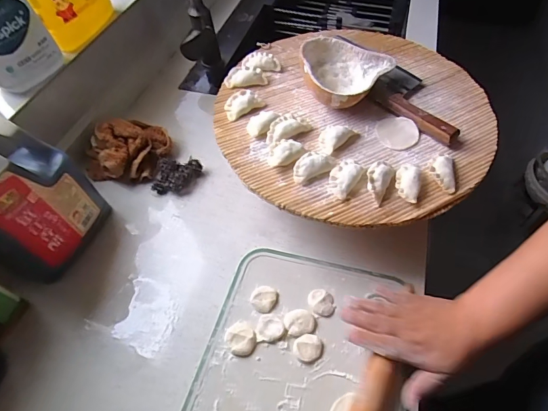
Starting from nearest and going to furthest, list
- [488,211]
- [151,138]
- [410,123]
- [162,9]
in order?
[410,123] < [151,138] < [162,9] < [488,211]

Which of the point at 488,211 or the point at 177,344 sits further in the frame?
the point at 488,211

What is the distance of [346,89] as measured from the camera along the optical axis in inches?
22.20

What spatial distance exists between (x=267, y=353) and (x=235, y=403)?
6.1cm

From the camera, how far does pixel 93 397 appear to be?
0.502 m

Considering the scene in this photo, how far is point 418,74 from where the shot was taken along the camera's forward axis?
0.591 m

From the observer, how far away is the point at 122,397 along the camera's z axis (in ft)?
1.633

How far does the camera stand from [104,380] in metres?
0.510

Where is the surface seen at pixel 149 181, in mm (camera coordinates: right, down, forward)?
(-201, -44, 664)

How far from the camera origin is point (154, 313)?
1.808 ft

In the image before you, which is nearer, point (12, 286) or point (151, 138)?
point (12, 286)

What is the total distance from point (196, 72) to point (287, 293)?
1.782 feet

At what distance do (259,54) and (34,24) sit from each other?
327 millimetres

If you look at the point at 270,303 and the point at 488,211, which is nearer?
the point at 270,303

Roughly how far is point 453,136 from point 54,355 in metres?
0.584

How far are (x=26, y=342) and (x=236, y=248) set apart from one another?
10.89 inches

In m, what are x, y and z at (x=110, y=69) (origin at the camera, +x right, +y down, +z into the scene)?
(-0.326, -0.282, 0.799)

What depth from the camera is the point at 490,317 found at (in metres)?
0.396

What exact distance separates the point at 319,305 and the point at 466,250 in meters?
1.026

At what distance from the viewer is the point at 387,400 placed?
43.2cm

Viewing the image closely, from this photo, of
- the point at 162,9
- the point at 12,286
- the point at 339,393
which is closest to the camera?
the point at 339,393

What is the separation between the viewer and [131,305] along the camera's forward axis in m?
0.559

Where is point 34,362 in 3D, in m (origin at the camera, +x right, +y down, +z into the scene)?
(-0.284, 0.186, 0.532)
